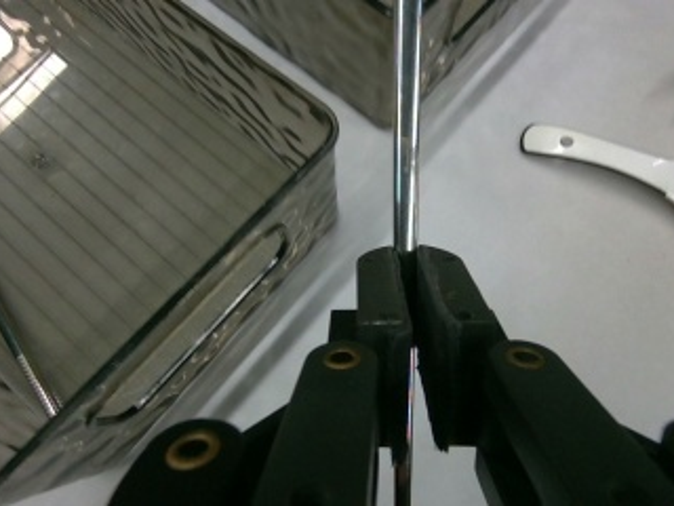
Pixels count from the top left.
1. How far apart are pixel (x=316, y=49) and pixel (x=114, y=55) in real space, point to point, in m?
0.111 metres
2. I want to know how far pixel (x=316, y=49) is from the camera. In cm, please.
20.9 centimetres
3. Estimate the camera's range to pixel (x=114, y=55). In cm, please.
24.4 centimetres
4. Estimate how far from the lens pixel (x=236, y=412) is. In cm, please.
19.6 centimetres
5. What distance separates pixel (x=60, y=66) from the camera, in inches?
9.6 inches
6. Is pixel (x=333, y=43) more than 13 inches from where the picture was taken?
No
